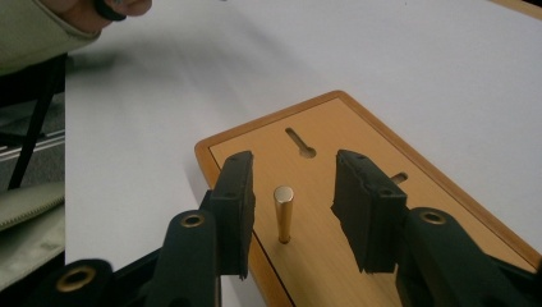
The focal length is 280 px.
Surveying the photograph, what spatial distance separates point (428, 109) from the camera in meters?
0.22

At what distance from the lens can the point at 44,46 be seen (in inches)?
9.96

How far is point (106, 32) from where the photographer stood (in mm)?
324

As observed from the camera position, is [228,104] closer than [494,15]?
Yes

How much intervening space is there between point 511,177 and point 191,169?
8.37 inches

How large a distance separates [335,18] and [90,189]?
31.4 cm

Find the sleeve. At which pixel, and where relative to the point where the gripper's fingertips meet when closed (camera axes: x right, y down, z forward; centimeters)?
[40, 31], offset (-21.1, -11.4, 13.1)

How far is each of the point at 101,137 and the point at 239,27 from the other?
0.654ft

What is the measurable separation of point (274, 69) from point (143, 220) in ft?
0.58

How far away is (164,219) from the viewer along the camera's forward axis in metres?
0.17

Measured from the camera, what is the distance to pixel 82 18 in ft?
0.82

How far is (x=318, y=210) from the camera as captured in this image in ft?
0.53

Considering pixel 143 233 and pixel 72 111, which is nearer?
pixel 143 233

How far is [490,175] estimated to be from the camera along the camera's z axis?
7.09 inches

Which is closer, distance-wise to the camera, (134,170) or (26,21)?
(134,170)

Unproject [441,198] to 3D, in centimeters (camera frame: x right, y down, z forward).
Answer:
(10.3, 2.8, 16.6)

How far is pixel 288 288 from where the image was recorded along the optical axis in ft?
0.45

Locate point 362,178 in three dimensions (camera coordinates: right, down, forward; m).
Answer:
(0.027, 0.007, 0.081)
